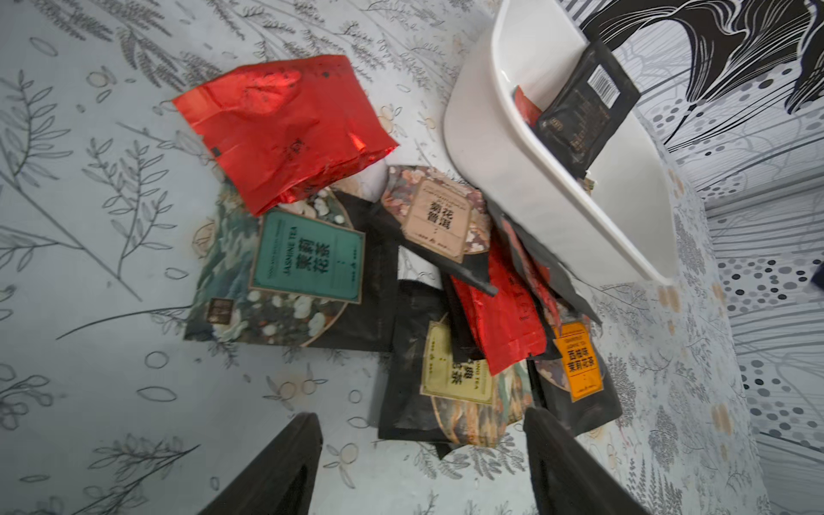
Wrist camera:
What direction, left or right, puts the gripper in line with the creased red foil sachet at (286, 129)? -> left
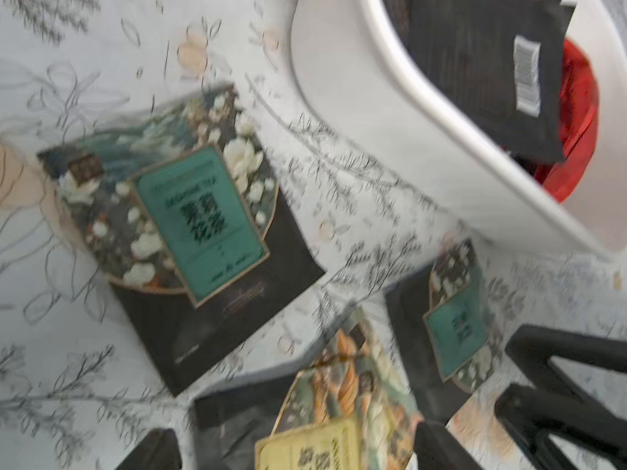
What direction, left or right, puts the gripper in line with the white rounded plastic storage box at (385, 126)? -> right
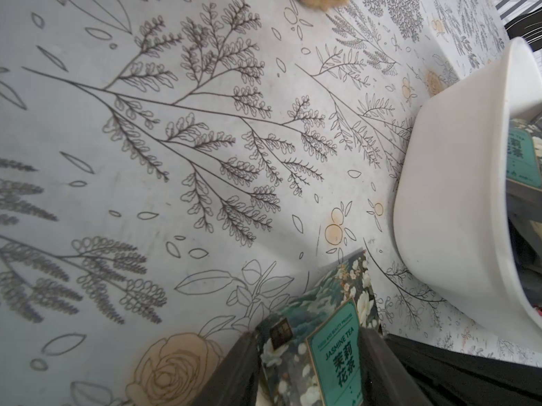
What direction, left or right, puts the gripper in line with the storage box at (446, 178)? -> right
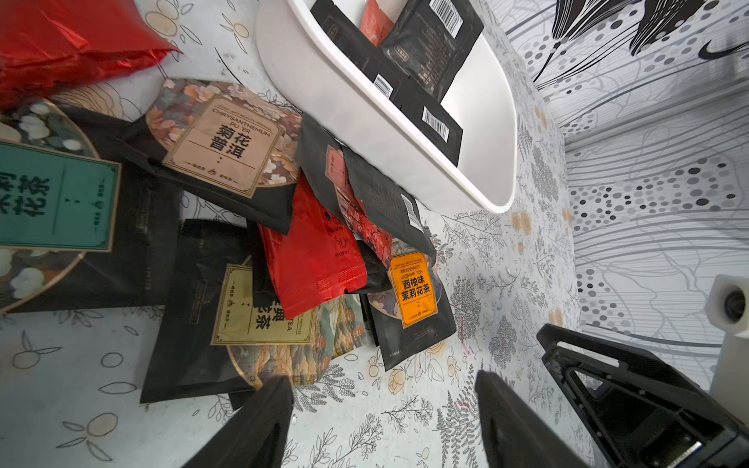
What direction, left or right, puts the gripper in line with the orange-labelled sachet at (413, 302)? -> right
